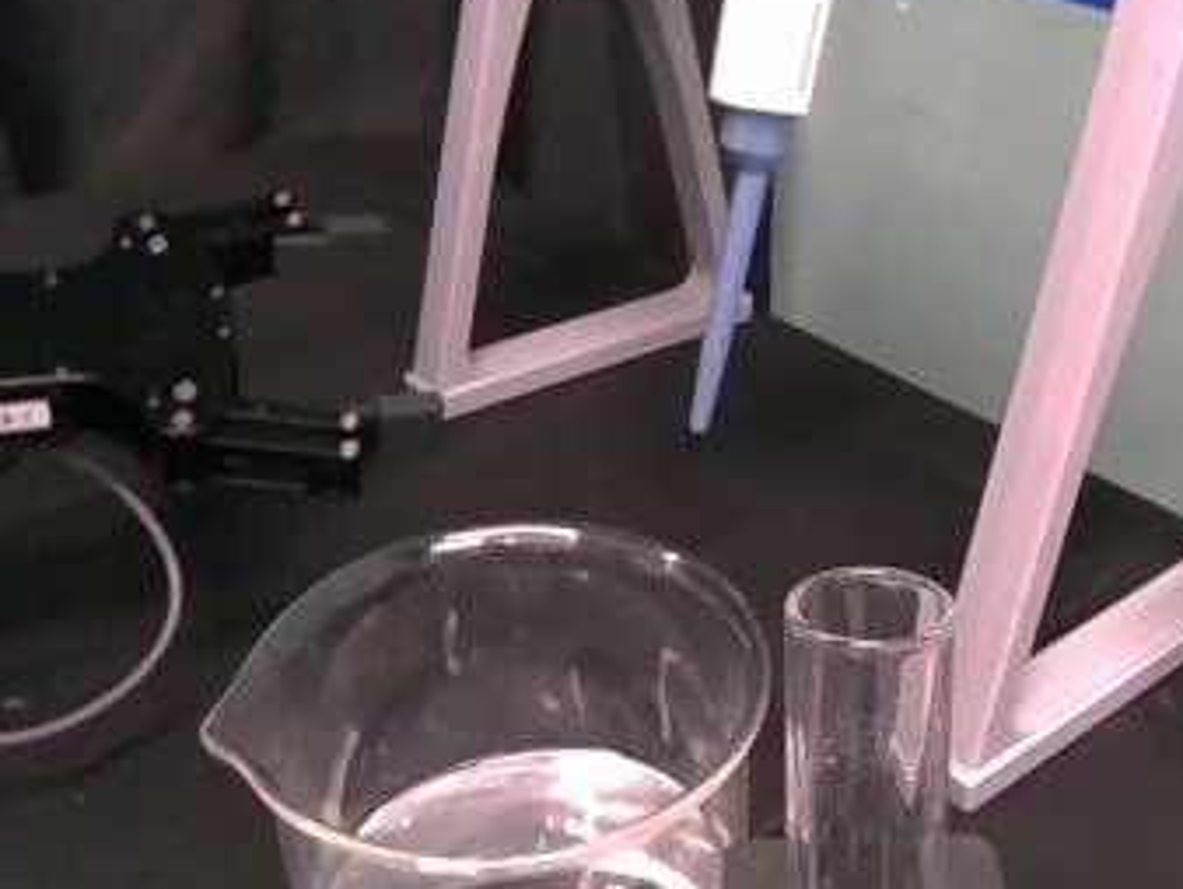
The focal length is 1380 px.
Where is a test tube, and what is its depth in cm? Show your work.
Location: (845, 715)
Endpoints: (796, 864), (939, 864)
Size in pixels = 939 − 796 = 143 px
True size ≈ 1.5 cm
Depth = focal length × true size / size in pixels = 1380 × 1.5 / 143 = 14.5 cm
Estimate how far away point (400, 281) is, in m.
0.674
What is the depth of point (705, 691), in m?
0.280
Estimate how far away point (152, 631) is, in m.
0.439
